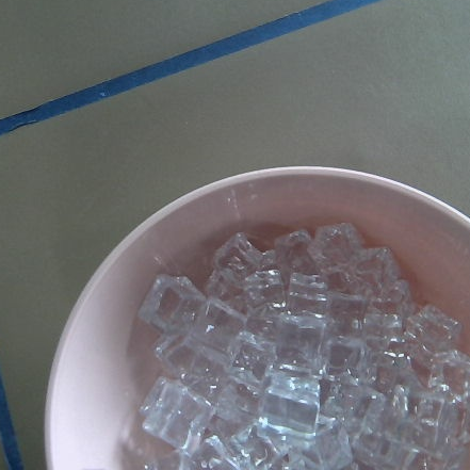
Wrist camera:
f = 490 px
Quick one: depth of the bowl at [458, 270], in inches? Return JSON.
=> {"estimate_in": 8.1}
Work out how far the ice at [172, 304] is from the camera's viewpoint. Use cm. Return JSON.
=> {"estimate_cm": 24.8}
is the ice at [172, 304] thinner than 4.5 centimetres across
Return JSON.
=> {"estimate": true}
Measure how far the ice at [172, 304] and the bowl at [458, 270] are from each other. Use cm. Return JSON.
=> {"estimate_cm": 13.2}
